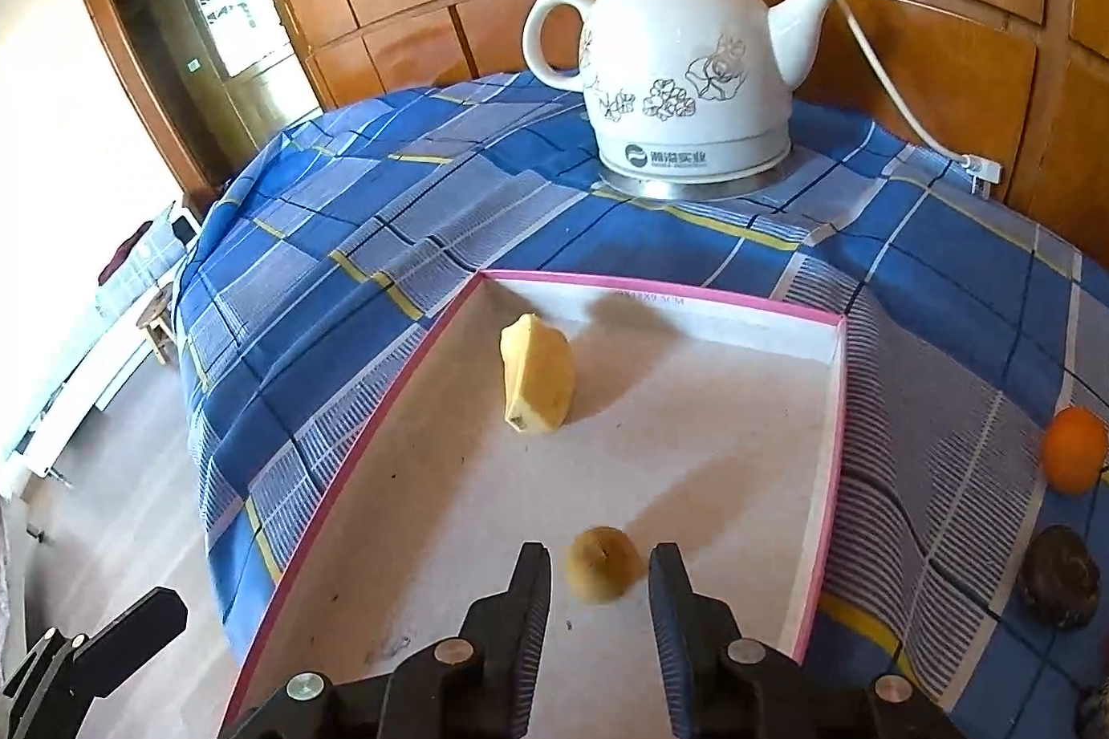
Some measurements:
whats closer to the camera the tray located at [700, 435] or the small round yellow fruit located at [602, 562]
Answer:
The small round yellow fruit
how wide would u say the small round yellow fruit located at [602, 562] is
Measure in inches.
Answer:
~1.0 inches
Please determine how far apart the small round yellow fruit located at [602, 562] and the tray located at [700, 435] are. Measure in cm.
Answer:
~7.1 centimeters
